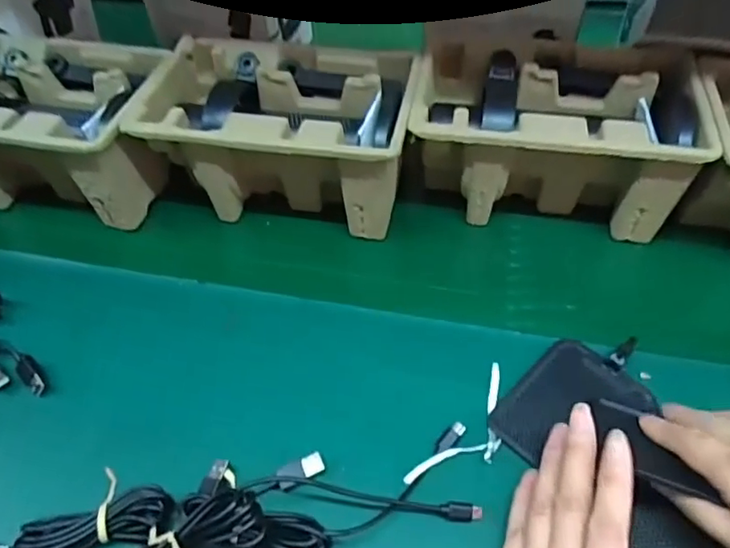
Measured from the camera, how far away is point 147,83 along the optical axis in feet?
1.59

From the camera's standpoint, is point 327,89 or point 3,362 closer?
point 3,362

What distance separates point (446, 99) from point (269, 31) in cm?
22.5

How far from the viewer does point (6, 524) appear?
1.188 feet

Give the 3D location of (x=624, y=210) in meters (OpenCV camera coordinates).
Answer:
(0.215, -0.052, 0.471)

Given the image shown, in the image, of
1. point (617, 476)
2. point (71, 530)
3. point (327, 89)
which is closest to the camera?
point (617, 476)

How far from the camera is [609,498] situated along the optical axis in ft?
0.95

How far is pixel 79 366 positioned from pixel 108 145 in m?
0.17

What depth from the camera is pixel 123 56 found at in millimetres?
522

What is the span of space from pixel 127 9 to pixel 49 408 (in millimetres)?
656

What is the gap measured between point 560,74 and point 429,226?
17.7 cm

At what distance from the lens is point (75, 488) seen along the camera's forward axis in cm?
38.6

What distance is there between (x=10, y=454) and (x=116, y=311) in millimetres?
121

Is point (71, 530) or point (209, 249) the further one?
point (209, 249)

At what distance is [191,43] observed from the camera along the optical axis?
0.52 metres

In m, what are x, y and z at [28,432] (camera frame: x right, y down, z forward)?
(-0.243, 0.114, 0.404)

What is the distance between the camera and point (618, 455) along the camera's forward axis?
29.6 cm

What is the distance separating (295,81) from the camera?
1.654 feet

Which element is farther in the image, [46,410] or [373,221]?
[373,221]

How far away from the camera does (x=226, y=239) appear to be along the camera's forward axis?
55.1cm

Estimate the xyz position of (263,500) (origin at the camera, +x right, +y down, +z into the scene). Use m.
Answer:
(-0.064, 0.142, 0.353)

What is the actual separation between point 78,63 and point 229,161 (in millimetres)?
208

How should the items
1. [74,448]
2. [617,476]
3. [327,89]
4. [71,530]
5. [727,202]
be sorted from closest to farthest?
1. [617,476]
2. [71,530]
3. [74,448]
4. [727,202]
5. [327,89]
